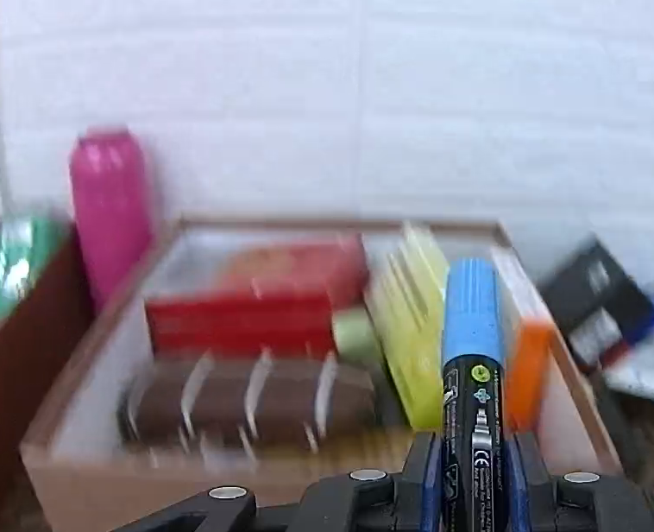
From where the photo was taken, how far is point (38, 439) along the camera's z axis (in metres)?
0.28

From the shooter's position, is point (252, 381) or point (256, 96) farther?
point (256, 96)

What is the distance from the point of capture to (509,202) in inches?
21.17

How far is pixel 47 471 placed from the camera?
26.0 centimetres

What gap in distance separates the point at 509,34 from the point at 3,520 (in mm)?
520

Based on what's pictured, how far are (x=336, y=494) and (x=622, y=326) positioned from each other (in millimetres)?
432

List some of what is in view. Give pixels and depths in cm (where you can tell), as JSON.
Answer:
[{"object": "pink bottle", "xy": [110, 210], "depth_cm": 49.4}, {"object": "open tan cardboard box", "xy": [306, 478]}, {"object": "blue cap", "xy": [473, 316], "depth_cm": 16.3}]

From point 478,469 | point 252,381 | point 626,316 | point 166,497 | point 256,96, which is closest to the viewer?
point 478,469

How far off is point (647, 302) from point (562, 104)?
17.8 centimetres

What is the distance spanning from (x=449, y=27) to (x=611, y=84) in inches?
5.72

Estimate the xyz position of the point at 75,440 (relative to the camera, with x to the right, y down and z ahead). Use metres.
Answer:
(-0.137, 0.088, 0.316)

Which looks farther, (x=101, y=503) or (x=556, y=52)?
(x=556, y=52)

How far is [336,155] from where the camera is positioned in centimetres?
53.1

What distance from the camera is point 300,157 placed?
0.53 meters

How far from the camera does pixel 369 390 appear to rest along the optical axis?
36.8 centimetres

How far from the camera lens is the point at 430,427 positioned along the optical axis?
0.36 m

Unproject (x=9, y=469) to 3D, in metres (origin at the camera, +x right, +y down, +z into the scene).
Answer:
(-0.228, 0.134, 0.398)

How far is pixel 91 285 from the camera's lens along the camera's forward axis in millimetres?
527
